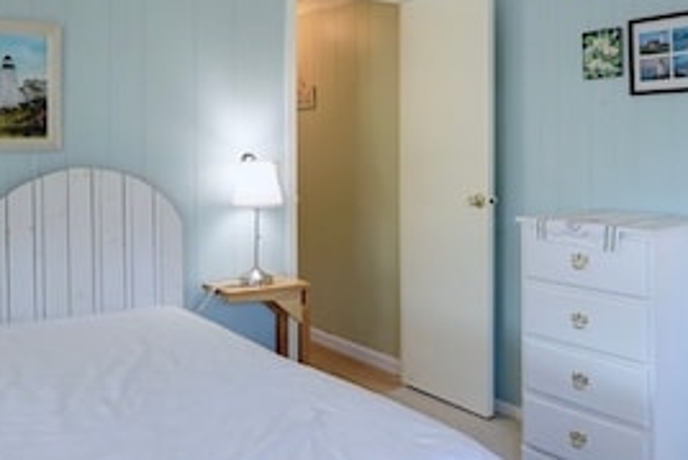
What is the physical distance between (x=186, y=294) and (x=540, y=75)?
6.37ft

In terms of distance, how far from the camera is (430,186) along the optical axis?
410 cm

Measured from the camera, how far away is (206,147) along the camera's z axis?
372cm

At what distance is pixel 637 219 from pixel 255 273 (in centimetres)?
176

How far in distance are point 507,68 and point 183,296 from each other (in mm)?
1895

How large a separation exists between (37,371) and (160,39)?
164 cm

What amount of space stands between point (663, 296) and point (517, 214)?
1197 millimetres

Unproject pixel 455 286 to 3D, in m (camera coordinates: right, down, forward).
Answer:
(0.58, 0.28, 3.98)

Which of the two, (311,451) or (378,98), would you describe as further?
(378,98)

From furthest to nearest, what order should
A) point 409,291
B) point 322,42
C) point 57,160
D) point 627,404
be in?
point 322,42 → point 409,291 → point 57,160 → point 627,404

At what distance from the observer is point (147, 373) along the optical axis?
246cm

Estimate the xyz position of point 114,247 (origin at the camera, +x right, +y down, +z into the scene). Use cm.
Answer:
(-96, 6, 347)

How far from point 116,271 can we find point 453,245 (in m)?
1.60

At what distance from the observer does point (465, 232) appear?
388 cm

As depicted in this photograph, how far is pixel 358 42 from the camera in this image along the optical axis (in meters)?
4.83

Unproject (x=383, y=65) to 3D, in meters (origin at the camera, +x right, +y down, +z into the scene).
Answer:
(0.25, -1.01, 4.66)

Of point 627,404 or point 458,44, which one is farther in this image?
point 458,44

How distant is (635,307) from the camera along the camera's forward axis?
2722mm

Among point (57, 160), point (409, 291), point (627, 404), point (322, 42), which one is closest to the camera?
point (627, 404)

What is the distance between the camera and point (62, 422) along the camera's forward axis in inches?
82.0

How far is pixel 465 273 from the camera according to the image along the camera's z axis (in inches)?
154

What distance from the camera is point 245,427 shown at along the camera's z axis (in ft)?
6.38

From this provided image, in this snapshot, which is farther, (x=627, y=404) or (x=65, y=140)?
(x=65, y=140)
